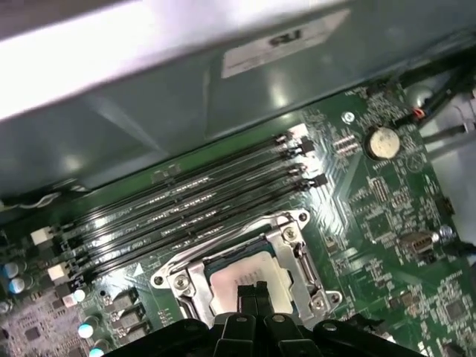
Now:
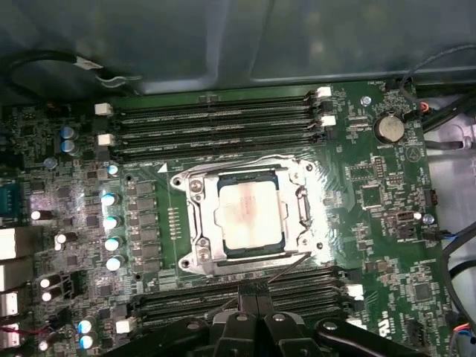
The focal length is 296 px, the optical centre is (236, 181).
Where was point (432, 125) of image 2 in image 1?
[427, 118]
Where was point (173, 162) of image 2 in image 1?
[147, 259]
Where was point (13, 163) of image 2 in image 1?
out of view
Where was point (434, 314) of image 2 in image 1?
[472, 329]
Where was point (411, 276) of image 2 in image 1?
[440, 297]
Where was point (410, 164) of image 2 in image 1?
[413, 176]
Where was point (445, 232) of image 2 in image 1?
[469, 247]
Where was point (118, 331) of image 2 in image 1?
out of view
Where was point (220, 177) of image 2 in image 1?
[205, 262]
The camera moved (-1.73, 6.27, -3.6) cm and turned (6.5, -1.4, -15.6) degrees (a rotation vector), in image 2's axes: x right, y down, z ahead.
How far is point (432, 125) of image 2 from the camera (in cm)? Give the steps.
In image 1: (427, 118)
Lens distortion: small
Without the rotation = (427, 118) rotated by (-6.5, 1.4, 15.6) degrees = (441, 206)
Shift in y = 206 − 125 = 81 px
Pixels from centre = 206 − 181 = 25 px
Depth = (focal length × move down − pixels from centre × move ahead) / shift = (296 × 6.27 − 25 × (-3.6)) / 81 = (1855.92 − (-90)) / 81 = 1945.92 / 81 = 24.0 cm
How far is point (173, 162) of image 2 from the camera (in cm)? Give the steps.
In image 1: (147, 259)
Lens distortion: small
Without the rotation = (147, 259) rotated by (-6.5, 1.4, 15.6) degrees = (129, 268)
Shift in y = 268 − 162 = 106 px
Pixels from centre = 268 − 181 = 87 px
Depth = (focal length × move down − pixels from centre × move ahead) / shift = (296 × 6.27 − 87 × (-3.6)) / 106 = (1855.92 − (-313.2)) / 106 = 2169.12 / 106 = 20.5 cm
